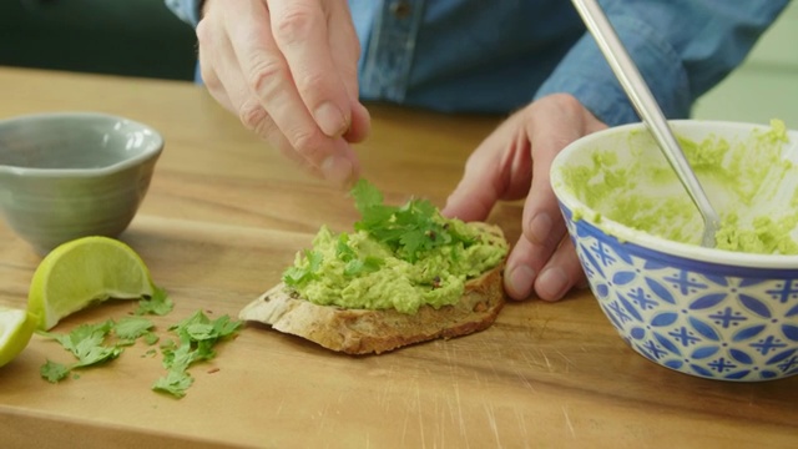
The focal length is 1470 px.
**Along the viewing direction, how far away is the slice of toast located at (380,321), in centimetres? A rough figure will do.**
70 cm

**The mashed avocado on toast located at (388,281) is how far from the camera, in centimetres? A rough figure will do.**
70 cm

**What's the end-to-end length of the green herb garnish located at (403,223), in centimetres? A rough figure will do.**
6 cm

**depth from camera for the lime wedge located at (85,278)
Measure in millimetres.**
723 mm

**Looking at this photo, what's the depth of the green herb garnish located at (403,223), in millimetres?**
731 mm

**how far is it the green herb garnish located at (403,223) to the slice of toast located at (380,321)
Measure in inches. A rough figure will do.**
2 in

